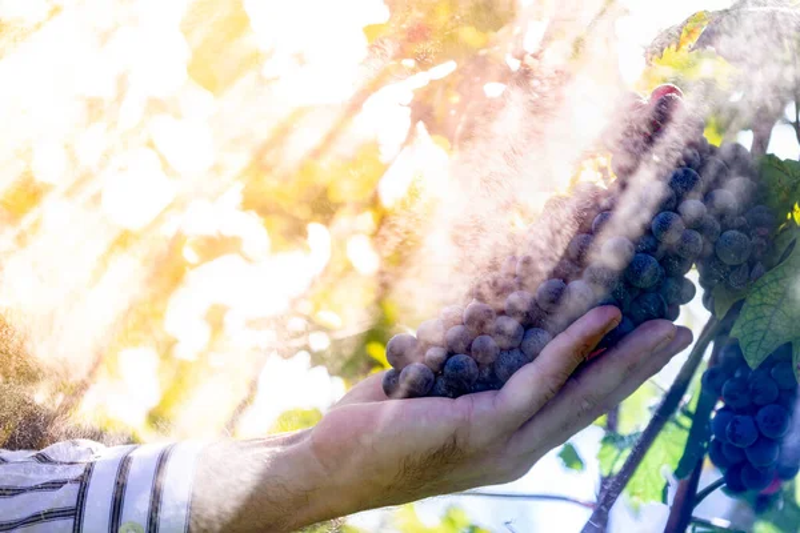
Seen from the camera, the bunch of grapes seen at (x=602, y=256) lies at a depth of 529 millimeters.
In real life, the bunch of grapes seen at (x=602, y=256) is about 210 millimeters long.
